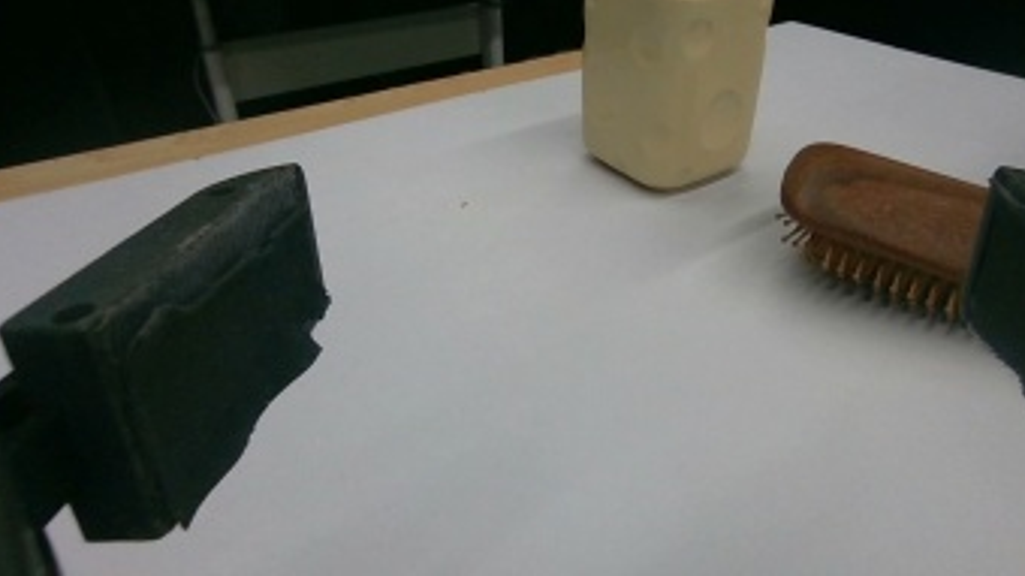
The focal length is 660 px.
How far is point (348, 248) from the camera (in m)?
0.31
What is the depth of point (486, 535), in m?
0.19
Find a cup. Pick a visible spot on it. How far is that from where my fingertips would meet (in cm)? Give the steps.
Where the fingertips would meet: pixel (625, 185), depth ≈ 10.8 cm
Cup: pixel (673, 13), depth ≈ 31.4 cm
Ahead = object depth - fingertip depth = 31.4 - 10.8 = 20.6 cm
Right of the fingertips ≈ 3.2 cm
Down from the fingertips ≈ -9.2 cm
Distance = √(ahead² + right² + down²) = √(20.6² + 3.2² + (-9.2)²) = 22.8 cm
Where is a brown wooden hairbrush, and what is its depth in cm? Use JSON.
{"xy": [881, 218], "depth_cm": 26.4}
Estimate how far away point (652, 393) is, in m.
0.24
